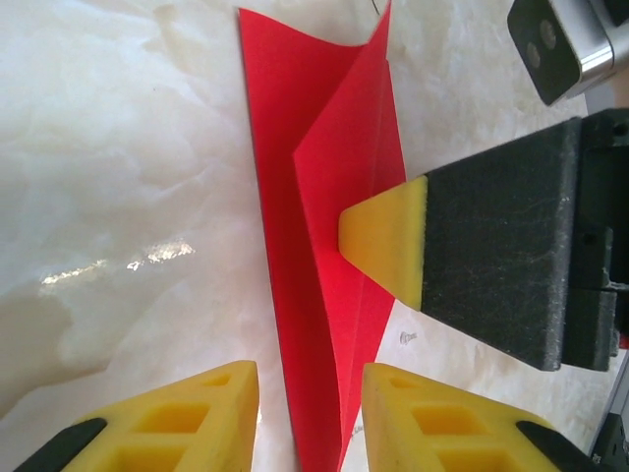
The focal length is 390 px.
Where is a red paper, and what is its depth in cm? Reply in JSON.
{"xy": [330, 164], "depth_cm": 14.4}
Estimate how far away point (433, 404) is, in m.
0.07
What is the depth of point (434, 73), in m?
0.23
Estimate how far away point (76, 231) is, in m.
0.10
